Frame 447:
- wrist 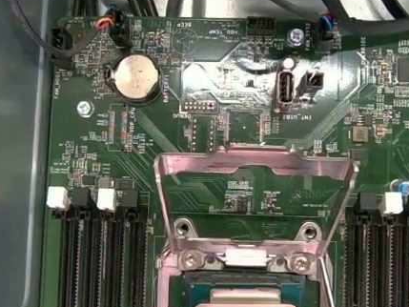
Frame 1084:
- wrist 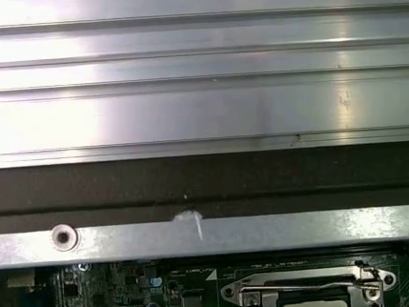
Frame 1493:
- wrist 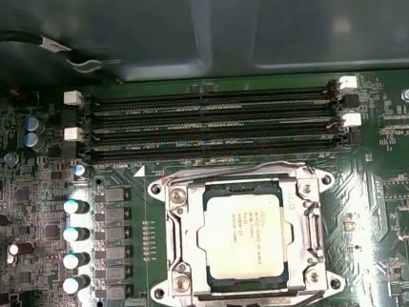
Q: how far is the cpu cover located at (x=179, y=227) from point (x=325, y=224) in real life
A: 3.1 inches.
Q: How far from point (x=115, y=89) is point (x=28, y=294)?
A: 4.8 inches.
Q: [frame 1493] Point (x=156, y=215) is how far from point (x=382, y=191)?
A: 5.0 inches.
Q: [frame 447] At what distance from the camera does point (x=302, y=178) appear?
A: 6.5 inches.
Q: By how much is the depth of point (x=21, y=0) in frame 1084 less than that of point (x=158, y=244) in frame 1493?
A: 2.0 inches.
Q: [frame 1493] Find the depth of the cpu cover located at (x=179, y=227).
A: 7.9 inches.
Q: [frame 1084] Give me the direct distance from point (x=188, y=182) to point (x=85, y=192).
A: 0.7 inches.
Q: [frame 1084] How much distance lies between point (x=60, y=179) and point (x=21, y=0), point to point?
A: 4.5 inches.
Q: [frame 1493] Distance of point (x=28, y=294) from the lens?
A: 7.9 inches.
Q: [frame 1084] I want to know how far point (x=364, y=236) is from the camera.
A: 2.7 inches.
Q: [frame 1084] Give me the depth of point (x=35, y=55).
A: 6.0 inches.
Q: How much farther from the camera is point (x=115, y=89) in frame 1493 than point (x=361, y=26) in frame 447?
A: 2.5 inches.
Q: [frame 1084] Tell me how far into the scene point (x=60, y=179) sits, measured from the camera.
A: 2.7 inches.
